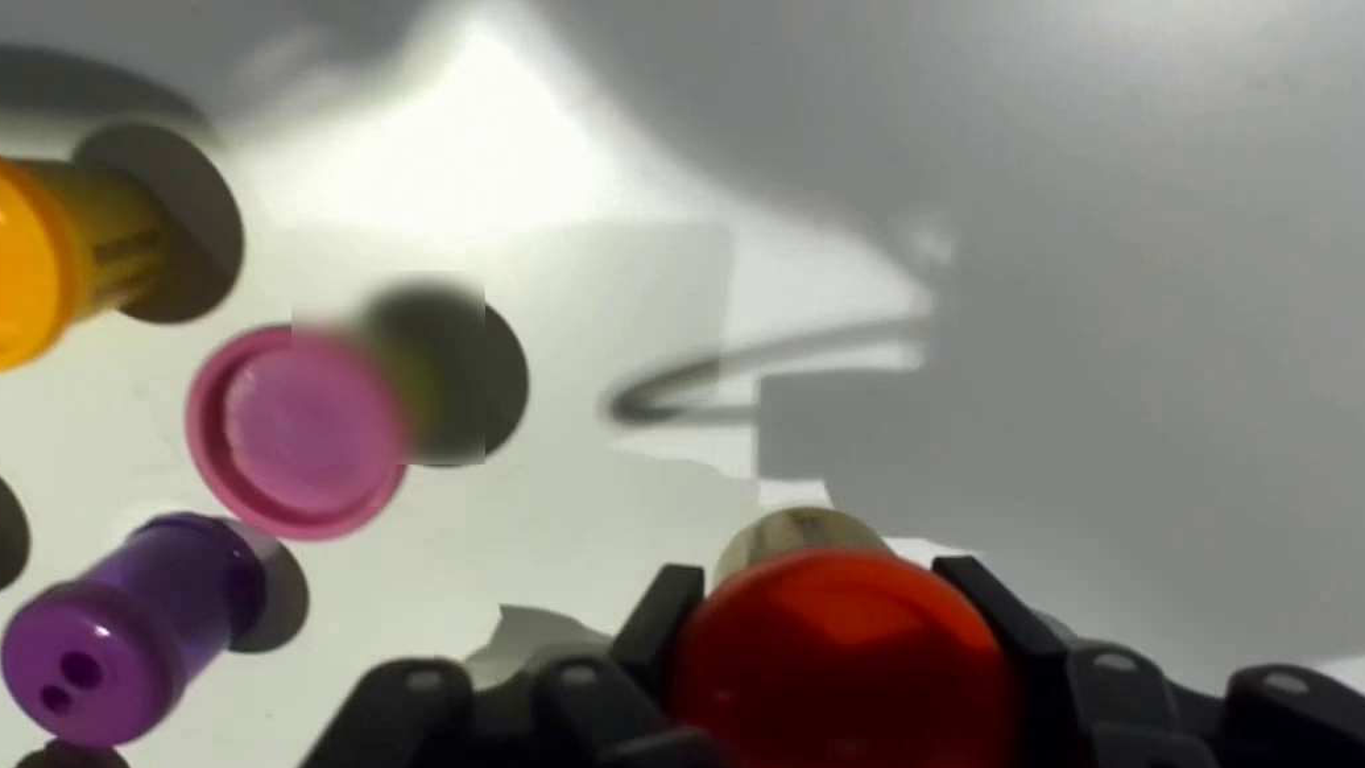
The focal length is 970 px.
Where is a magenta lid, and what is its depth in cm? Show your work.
Location: (297, 426)
Opposite edges: (234, 339), (358, 525)
Size in the image = √((358 - 234)² + (525 - 339)²) = 224 px
True size ≈ 4.9 cm
Distance = focal length × true size / size in the image = 970 × 4.9 / 224 = 21.2 cm
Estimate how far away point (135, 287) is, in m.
0.25
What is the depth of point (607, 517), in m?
0.27
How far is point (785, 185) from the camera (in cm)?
23.5
